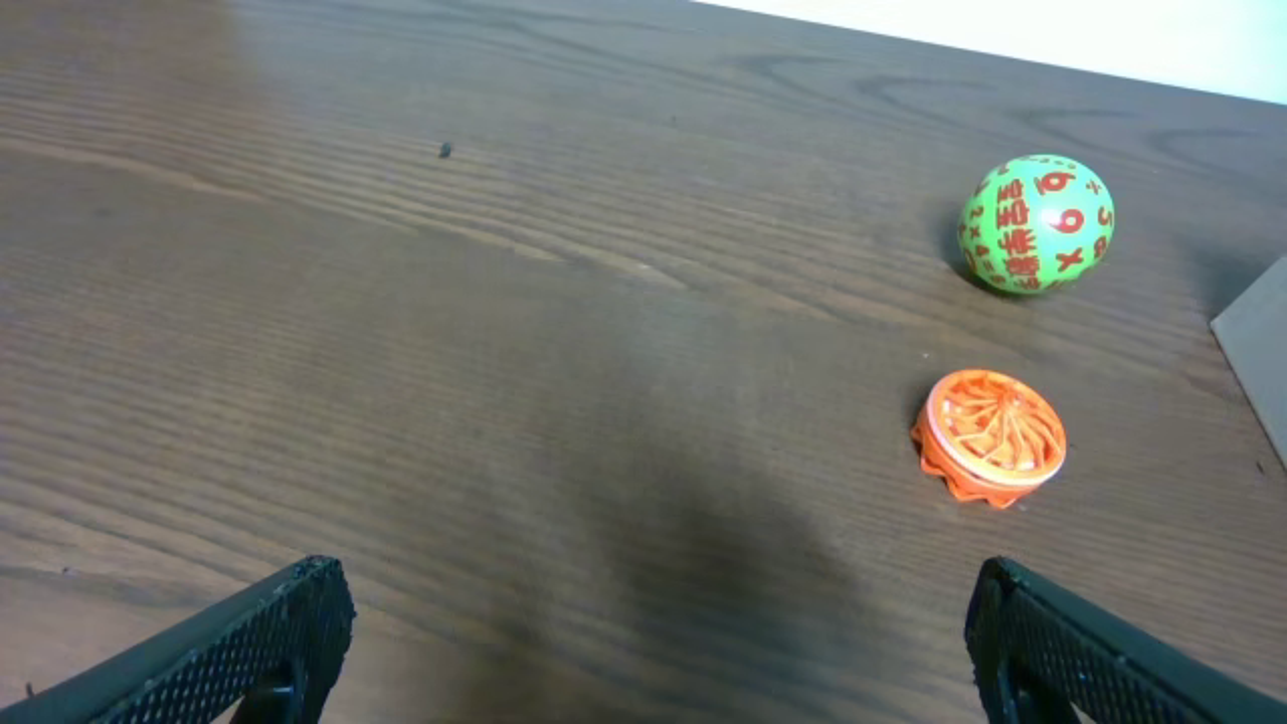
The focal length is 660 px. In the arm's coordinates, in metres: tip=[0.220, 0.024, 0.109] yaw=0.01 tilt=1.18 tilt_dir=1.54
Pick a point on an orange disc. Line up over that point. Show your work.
Orange disc: at (990, 427)
Spot straight below the gripper: below the picture
Offset right in the picture ≈ 0.139 m
Offset up in the picture ≈ 0.107 m
Picture right, in the arm's axes = (cos(yaw), sin(yaw)) = (cos(0.01), sin(0.01)) = (1.000, 0.010)
Picture up, in the arm's axes = (-sin(yaw), cos(yaw)) = (-0.010, 1.000)
Move = offset right × picture right + offset up × picture up = 0.139 × (1.000, 0.010) + 0.107 × (-0.010, 1.000) = (0.138, 0.108) m
New position = tip + move = (0.220, 0.024) + (0.138, 0.108) = (0.358, 0.132) m
Length of the move = √(0.138² + 0.108²) = 0.175 m
Already lined up (within 0.02 m)? 0.175 ≥ 0.02, so no
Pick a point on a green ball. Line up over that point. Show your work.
Green ball: at (1036, 226)
Spot straight below the gripper: below the picture
Offset right in the picture ≈ 0.181 m
Offset up in the picture ≈ 0.201 m
Picture right, in the arm's axes = (cos(yaw), sin(yaw)) = (cos(0.01), sin(0.01)) = (1.000, 0.010)
Picture up, in the arm's axes = (-sin(yaw), cos(yaw)) = (-0.010, 1.000)
Move = offset right × picture right + offset up × picture up = 0.181 × (1.000, 0.010) + 0.201 × (-0.010, 1.000) = (0.179, 0.203) m
New position = tip + move = (0.220, 0.024) + (0.179, 0.203) = (0.399, 0.227) m
Length of the move = √(0.179² + 0.203²) = 0.271 m
Already lined up (within 0.02 m)? 0.271 ≥ 0.02, so no
